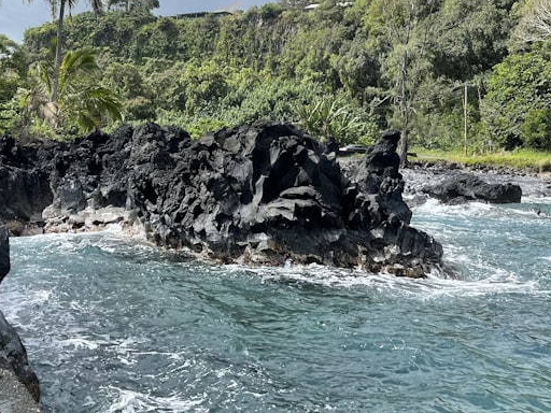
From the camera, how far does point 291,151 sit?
52.1 ft

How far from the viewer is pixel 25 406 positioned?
5.65 metres

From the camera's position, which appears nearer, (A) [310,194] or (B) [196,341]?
(B) [196,341]

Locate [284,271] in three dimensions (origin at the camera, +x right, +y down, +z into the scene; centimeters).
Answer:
(22, 144, 1376)

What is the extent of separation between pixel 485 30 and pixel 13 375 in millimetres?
51248

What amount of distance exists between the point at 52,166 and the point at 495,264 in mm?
16620

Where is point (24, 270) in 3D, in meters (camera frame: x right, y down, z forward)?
(-5.72, 1.41, 13.87)

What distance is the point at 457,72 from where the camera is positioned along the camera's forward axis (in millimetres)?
52692

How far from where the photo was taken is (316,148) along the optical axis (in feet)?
54.2

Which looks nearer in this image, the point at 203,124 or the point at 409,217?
the point at 409,217

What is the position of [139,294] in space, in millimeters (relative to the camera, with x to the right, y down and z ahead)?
(-2640, 1661, 11851)

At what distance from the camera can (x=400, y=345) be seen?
8.91m

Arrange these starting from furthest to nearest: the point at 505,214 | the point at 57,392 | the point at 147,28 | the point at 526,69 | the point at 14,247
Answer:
1. the point at 147,28
2. the point at 526,69
3. the point at 505,214
4. the point at 14,247
5. the point at 57,392

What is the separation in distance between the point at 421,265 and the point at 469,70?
140ft

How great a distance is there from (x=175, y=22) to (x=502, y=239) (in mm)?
67513

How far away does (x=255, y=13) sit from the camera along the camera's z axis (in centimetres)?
7526

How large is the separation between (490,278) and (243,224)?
19.6 ft

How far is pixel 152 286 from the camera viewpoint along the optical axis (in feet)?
40.8

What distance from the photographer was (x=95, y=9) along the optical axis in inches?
1303

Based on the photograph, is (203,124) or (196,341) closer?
(196,341)

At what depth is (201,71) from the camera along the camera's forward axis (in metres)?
59.0

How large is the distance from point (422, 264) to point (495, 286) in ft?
5.85

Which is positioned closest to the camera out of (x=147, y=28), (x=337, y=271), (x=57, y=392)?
(x=57, y=392)
